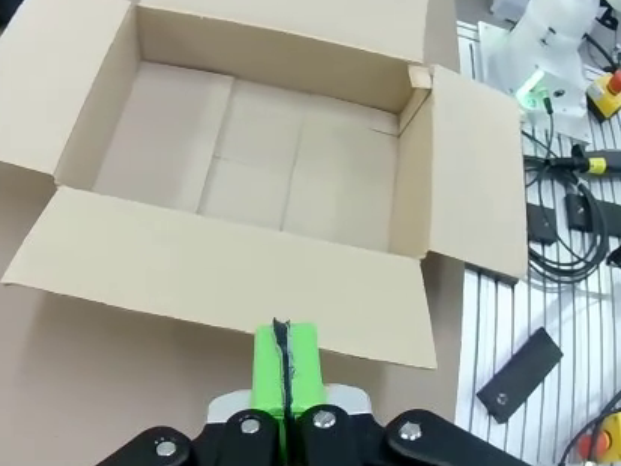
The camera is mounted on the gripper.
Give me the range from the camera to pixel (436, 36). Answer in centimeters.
78.4
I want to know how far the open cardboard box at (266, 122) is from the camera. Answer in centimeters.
65.4
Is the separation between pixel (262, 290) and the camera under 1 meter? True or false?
true
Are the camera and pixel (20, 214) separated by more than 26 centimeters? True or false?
true
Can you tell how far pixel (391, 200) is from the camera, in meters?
0.641
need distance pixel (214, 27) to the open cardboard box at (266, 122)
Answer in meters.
0.132
